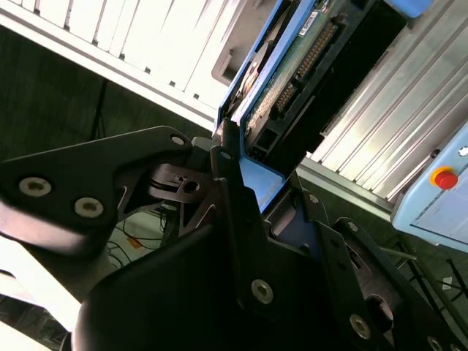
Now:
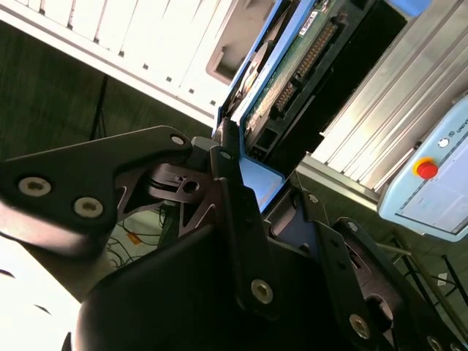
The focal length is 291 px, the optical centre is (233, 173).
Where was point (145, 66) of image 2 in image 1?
[147, 70]
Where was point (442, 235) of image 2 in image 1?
[458, 246]
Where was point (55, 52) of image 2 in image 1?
[53, 53]
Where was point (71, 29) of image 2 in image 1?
[68, 31]
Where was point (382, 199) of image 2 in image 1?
[397, 209]
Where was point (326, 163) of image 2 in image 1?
[337, 171]
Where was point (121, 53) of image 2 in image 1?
[121, 56]
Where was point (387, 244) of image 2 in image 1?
[392, 248]
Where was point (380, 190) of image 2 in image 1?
[394, 199]
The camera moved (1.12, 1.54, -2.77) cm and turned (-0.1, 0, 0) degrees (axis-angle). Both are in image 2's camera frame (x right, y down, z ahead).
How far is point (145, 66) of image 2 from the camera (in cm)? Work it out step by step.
Match in image 1: (147, 70)
Lens distortion: small
Without the rotation = (147, 70) rotated by (0.1, 0, 0) degrees = (147, 69)
Shift in y = 69 − 66 = 3 px, too small to triangulate
Depth by eye ≈ 45.7 cm
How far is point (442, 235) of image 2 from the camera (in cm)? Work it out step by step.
Match in image 1: (458, 246)
Lens distortion: small
Without the rotation = (458, 246) rotated by (0.1, 0, 0) degrees = (458, 245)
Shift in x = 458 − 442 = 16 px
Pixels from centre = 458 − 233 = 225 px
Depth = (focal length × move right − pixels from centre × move ahead) / shift = (291 × 1.12 − 225 × (-2.77)) / 16 = (325.92 − (-623.25)) / 16 = 949.17 / 16 = 59.3 cm
